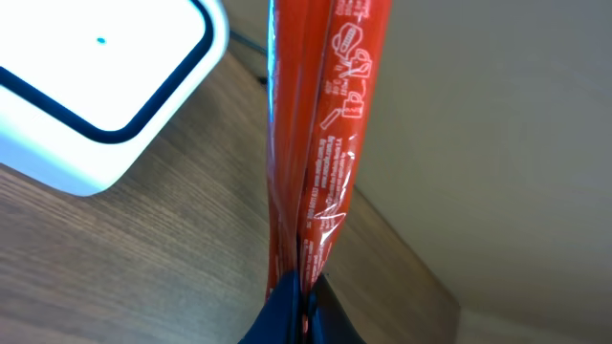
camera to the spot at pixel <343, 75> longer than camera to the spot at pixel <175, 21>? Answer: nope
Depth estimate for the spot at pixel <34, 237>, please. Use inches. Number only. Answer: 6.9
Quick one: the spot at pixel <19, 220> or the spot at pixel <46, 107>, which is farther out from the camera? Answer: spot at pixel <19, 220>
Are the camera and the spot at pixel <536, 322> separated by more than 50 in? Answer: nope
Calculate the distance from the spot at pixel <608, 248> to the spot at pixel <536, 322>. Use inches. Number only. Answer: 15.5
